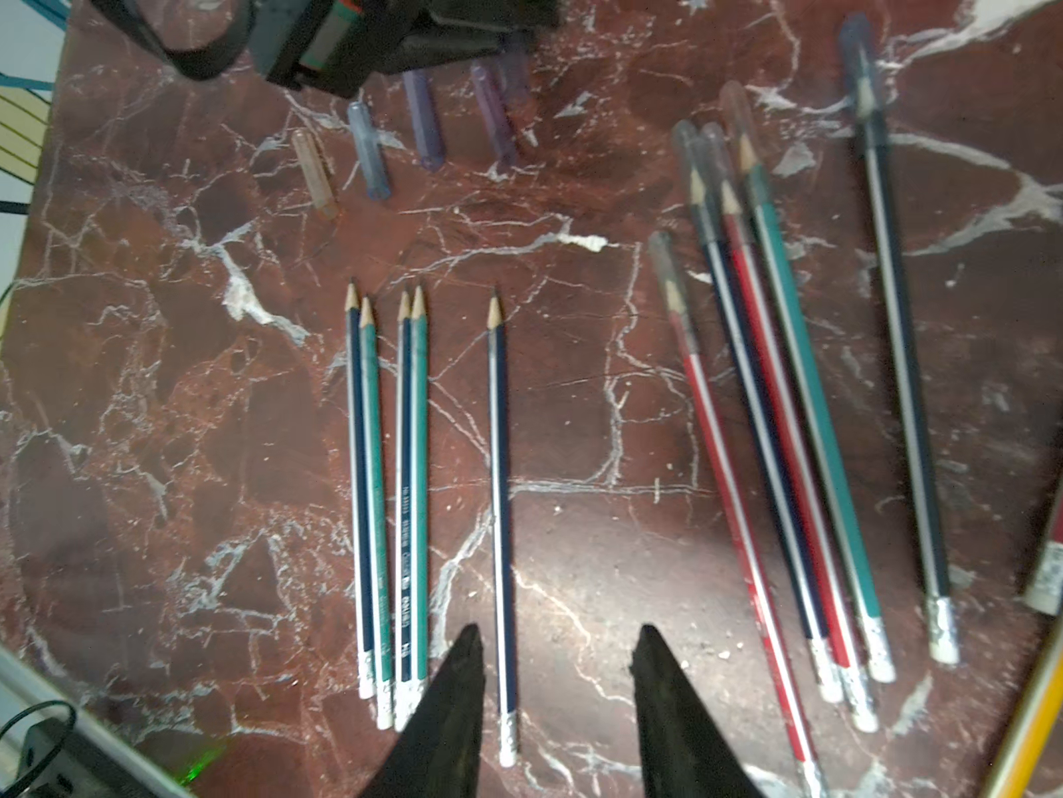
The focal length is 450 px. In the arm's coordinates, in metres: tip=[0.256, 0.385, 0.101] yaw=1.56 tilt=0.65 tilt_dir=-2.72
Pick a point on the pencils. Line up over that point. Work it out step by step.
Pencils: pixel (411, 483)
Spot straight below the gripper: (625, 558)
Gap right in the image ≈ -0.096 m
Gap up in the image ≈ 0.025 m
Image right, in the arm's axes = (cos(yaw), sin(yaw)) = (cos(1.56), sin(1.56)) = (0.011, 1.000)
Image up, in the arm's axes = (-sin(yaw), cos(yaw)) = (-1.000, 0.011)
Move = gap right × image right + gap up × image up = -0.096 × (0.011, 1.000) + 0.025 × (-1.000, 0.011) = (-0.026, -0.096) m
New position = tip + move = (0.256, 0.385) + (-0.026, -0.096) = (0.230, 0.289) m
Length of the move = √((-0.026)² + (-0.096)²) = 0.099 m
Lined up before moving (within 0.02 m)? 0.099 ≥ 0.02, so no
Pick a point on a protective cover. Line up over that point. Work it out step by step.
Protective cover: pixel (371, 153)
Spot straight below the gripper: (625, 558)
Gap right in the image ≈ -0.121 m
Gap up in the image ≈ 0.174 m
Image right, in the arm's axes = (cos(yaw), sin(yaw)) = (cos(1.56), sin(1.56)) = (0.011, 1.000)
Image up, in the arm's axes = (-sin(yaw), cos(yaw)) = (-1.000, 0.011)
Move = gap right × image right + gap up × image up = -0.121 × (0.011, 1.000) + 0.174 × (-1.000, 0.011) = (-0.175, -0.119) m
New position = tip + move = (0.256, 0.385) + (-0.175, -0.119) = (0.081, 0.266) m
Length of the move = √((-0.175)² + (-0.119)²) = 0.212 m
Lined up before moving (within 0.02 m)? 0.212 ≥ 0.02, so no
